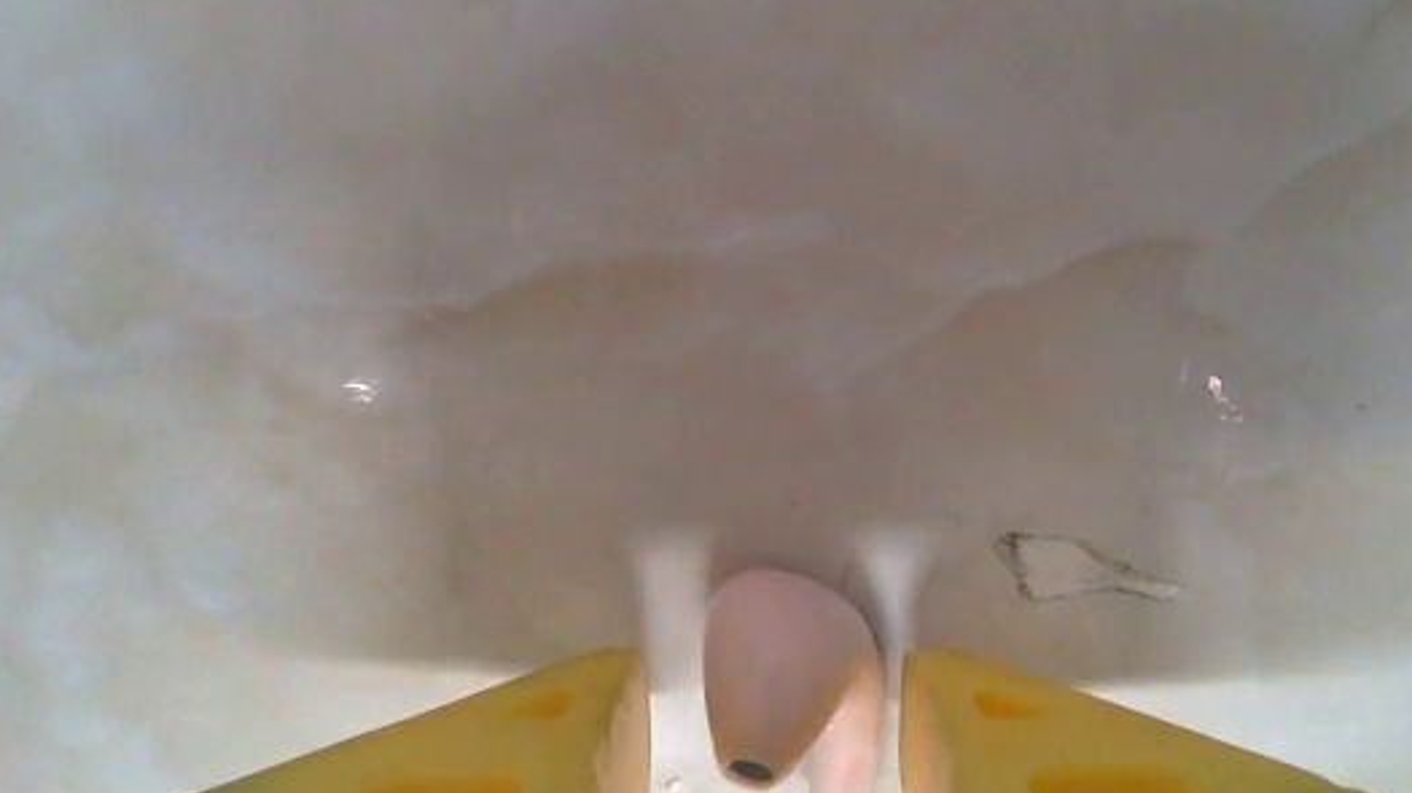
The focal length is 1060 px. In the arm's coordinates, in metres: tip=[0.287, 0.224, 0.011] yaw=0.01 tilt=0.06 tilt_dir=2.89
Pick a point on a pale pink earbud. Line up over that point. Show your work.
Pale pink earbud: pixel (778, 673)
Going straight down, the gripper lands at: (776, 701)
Gap right in the image ≈ 0.000 m
Gap up in the image ≈ 0.007 m
Image right, in the arm's axes = (cos(yaw), sin(yaw)) = (cos(0.01), sin(0.01)) = (1.000, 0.010)
Image up, in the arm's axes = (-sin(yaw), cos(yaw)) = (-0.010, 1.000)
Move = gap right · image right + gap up · image up = 0.000 · (1.000, 0.010) + 0.007 · (-0.010, 1.000) = (0.000, 0.007) m
New position = tip + move = (0.287, 0.224) + (0.000, 0.007) = (0.287, 0.231) m
Length of the move = √(0.000² + 0.007²) = 0.007 m
Lined up to begin with (within 0.02 m)? 0.007 < 0.02, so yes
